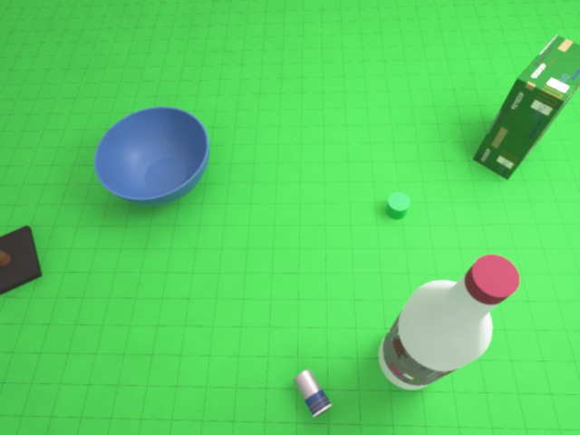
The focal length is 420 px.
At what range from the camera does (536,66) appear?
1.761 feet

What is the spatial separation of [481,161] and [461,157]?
0.031 metres

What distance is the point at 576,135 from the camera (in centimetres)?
69.3

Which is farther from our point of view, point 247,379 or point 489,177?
point 489,177

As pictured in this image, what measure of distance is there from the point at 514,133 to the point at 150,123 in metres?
0.553

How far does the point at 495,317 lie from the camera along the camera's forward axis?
561 mm

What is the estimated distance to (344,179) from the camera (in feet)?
2.220

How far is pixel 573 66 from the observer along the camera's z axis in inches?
21.00

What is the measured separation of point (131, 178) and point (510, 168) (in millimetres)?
591

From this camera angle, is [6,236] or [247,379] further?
[6,236]

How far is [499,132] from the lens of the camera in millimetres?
607

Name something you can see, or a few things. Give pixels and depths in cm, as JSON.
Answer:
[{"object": "bowl", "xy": [153, 156], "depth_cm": 71.2}, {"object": "cylinder", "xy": [397, 206], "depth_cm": 61.7}, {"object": "bottle", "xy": [446, 323], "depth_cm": 33.7}, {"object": "battery", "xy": [312, 392], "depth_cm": 50.6}]

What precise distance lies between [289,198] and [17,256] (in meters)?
0.414

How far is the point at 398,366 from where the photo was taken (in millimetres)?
459

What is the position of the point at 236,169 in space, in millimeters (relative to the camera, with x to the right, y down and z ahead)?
(-87, -80, 698)

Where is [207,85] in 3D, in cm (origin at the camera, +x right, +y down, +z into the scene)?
(-15.4, -24.7, 79.2)

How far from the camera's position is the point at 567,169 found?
66.4cm
